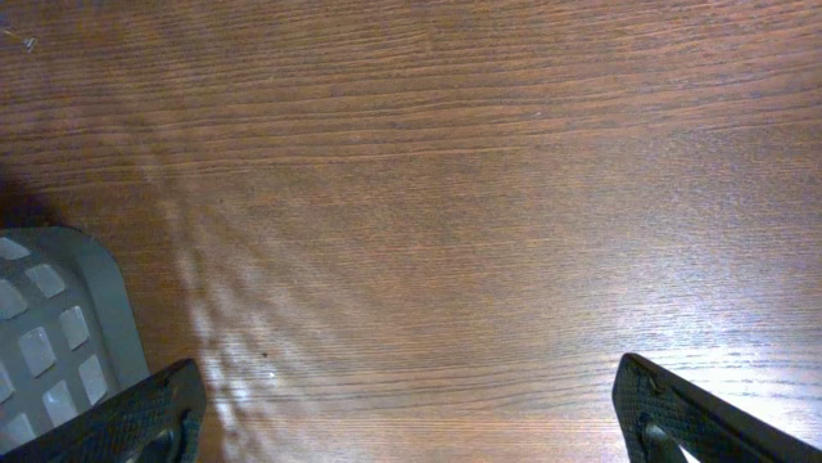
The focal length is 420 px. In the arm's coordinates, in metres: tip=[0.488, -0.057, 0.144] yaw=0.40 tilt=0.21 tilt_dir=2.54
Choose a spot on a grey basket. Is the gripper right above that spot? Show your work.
Grey basket: pixel (72, 359)
Going straight down, the gripper lands at: (441, 219)
Gap right in the picture ≈ -0.192 m
Gap up in the picture ≈ -0.071 m
Picture right, in the arm's axes = (cos(yaw), sin(yaw)) = (cos(0.40), sin(0.40)) = (0.921, 0.389)
Picture up, in the arm's axes = (-sin(yaw), cos(yaw)) = (-0.389, 0.921)
Move = gap right × picture right + gap up × picture up = -0.192 × (0.921, 0.389) + (-0.071) × (-0.389, 0.921) = (-0.149, -0.140) m
Goal = tip + move = (0.488, -0.057) + (-0.149, -0.140) = (0.339, -0.197) m
Length of the move = √((-0.149)² + (-0.140)²) = 0.204 m
Lined up (within 0.02 m)? 0.204 ≥ 0.02, so no
